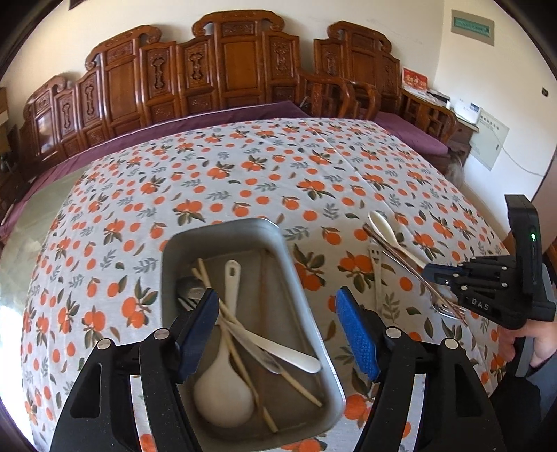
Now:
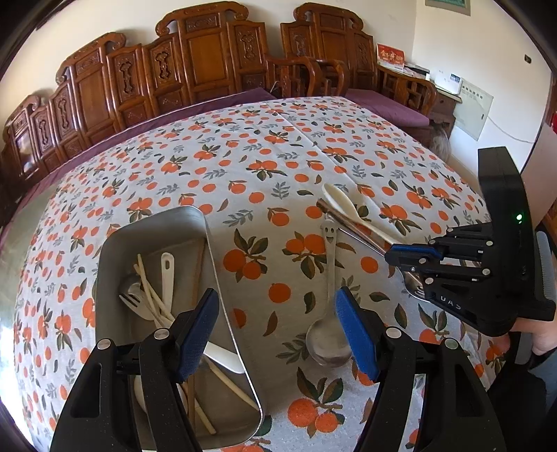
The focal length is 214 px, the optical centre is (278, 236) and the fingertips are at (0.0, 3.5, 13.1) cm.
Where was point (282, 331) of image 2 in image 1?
[340, 337]
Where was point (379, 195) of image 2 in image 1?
[412, 223]
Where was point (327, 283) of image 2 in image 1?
[375, 297]
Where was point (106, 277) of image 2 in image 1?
[167, 279]
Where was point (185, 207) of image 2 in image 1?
[257, 219]
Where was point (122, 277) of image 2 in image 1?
[177, 280]
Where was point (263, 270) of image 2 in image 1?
[322, 283]
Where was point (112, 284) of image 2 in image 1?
[171, 286]
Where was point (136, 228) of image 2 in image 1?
[201, 233]
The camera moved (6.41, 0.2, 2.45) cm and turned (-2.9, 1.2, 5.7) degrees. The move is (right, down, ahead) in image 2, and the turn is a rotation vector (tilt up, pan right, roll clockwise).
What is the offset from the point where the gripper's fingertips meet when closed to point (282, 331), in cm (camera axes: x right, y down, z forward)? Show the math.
Same point in image 1: (340, 337)
Lens distortion: too large to triangulate
Estimated depth ≈ 17.5 cm
Right of the camera ≈ 0.4 cm
Down from the camera ≈ 8.3 cm
Offset = (right, down, depth) - fingertips = (0.4, 8.3, 17.5) - (0.0, 3.5, 13.1) = (0.4, 4.8, 4.4) cm
Between the fingers? no
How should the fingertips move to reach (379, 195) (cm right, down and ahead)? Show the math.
Same point in image 1: (412, 223)
Lens distortion: too large to triangulate
Estimated depth ≈ 28.3 cm
Right of the camera ≈ 14.8 cm
Down from the camera ≈ -6.0 cm
Offset = (right, down, depth) - fingertips = (14.8, -6.0, 28.3) - (0.0, 3.5, 13.1) = (14.8, -9.5, 15.2) cm
Between the fingers? no
